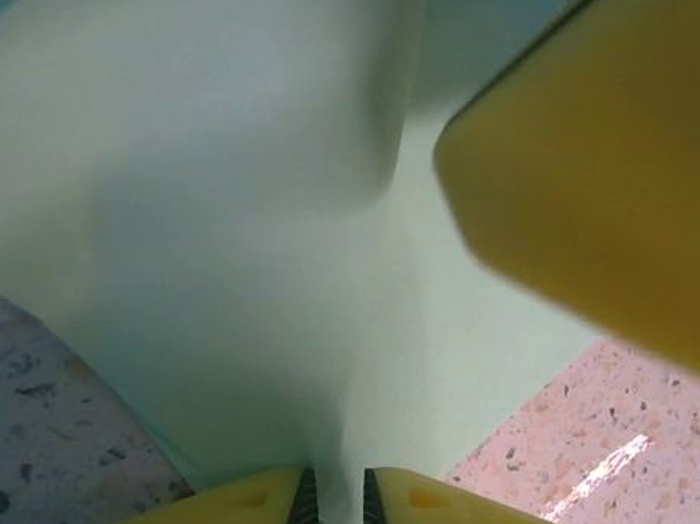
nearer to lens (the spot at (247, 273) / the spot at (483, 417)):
The spot at (247, 273)
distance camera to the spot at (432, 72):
96 mm
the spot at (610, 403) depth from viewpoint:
119 mm
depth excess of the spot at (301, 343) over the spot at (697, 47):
55 mm
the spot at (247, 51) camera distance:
83 mm
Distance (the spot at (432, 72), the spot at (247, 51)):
30 mm
